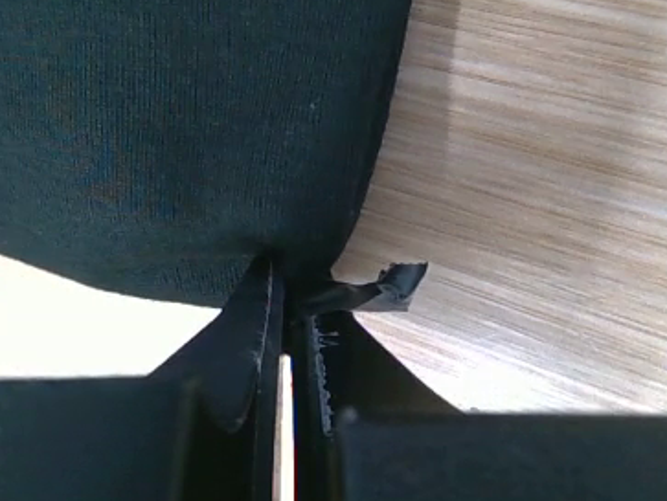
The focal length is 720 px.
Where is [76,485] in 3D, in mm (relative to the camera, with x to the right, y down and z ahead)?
(-11, 10, 32)

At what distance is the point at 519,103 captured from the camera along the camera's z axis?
11.7 centimetres

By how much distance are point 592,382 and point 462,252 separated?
0.112 ft

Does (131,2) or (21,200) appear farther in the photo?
(21,200)

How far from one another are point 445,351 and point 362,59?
0.062 meters

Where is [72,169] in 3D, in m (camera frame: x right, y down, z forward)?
(-0.054, -0.017, 0.145)

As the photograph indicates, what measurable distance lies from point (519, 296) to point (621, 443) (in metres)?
0.105

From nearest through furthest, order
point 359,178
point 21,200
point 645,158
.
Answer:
point 645,158 → point 359,178 → point 21,200

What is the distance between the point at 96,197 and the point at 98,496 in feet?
0.404

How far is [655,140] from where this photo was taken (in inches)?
4.39

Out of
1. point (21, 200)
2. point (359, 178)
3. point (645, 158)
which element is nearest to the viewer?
point (645, 158)

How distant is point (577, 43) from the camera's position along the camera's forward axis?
4.29 inches

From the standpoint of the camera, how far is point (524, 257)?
13.1 cm

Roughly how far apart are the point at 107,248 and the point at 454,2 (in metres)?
0.089

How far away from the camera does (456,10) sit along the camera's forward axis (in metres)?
0.114

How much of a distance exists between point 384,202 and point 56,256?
7.8 cm

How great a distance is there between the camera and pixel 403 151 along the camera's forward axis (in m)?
0.130

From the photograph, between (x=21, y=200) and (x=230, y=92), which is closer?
(x=230, y=92)

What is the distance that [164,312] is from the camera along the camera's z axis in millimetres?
180

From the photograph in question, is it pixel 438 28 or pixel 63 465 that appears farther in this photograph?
pixel 438 28

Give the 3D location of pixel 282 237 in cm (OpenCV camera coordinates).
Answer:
(-1.0, -0.3, 13.8)

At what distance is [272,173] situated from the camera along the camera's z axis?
132mm

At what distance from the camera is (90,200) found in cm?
14.7
